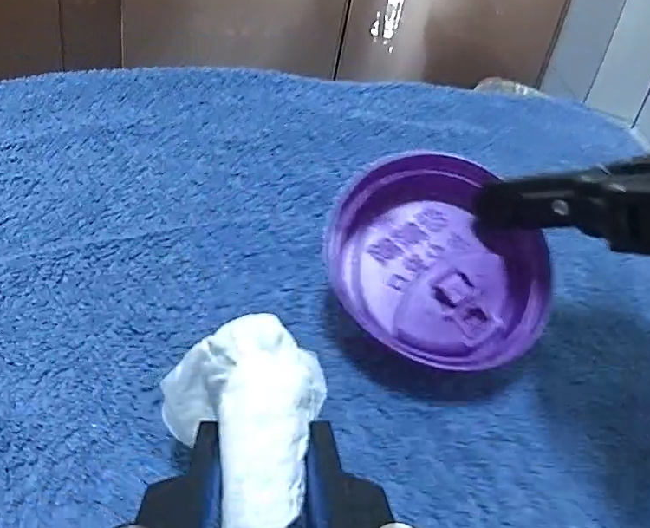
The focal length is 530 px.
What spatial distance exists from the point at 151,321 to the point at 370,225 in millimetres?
88

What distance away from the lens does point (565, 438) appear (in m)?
0.183

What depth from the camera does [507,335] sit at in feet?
0.608

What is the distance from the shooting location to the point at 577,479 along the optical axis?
171 mm

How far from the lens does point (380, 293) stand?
18.8 centimetres

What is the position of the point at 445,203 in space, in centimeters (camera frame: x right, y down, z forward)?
(4.8, -2.4, 20.7)

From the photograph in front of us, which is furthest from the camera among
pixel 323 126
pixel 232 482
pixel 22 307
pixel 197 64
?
pixel 197 64

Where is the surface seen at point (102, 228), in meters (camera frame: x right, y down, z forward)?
(-0.094, -0.016, 0.213)

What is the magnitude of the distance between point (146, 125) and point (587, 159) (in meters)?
0.299

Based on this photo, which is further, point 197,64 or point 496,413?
point 197,64

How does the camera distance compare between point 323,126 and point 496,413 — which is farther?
point 323,126

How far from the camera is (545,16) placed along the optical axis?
97.7 cm

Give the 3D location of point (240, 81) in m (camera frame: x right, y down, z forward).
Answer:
(-0.051, -0.115, 0.320)

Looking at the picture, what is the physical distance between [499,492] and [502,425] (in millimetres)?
27

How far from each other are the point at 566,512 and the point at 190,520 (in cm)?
14.5

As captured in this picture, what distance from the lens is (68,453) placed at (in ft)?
0.469

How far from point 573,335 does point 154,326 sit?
180mm

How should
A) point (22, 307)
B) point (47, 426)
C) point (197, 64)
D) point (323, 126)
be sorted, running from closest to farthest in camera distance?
point (47, 426) < point (22, 307) < point (323, 126) < point (197, 64)

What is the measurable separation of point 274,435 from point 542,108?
1.234 feet

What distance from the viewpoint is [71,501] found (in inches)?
5.21

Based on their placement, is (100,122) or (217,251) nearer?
(217,251)

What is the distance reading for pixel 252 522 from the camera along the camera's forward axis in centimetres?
9.7

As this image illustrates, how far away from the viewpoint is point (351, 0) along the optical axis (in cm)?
95.5
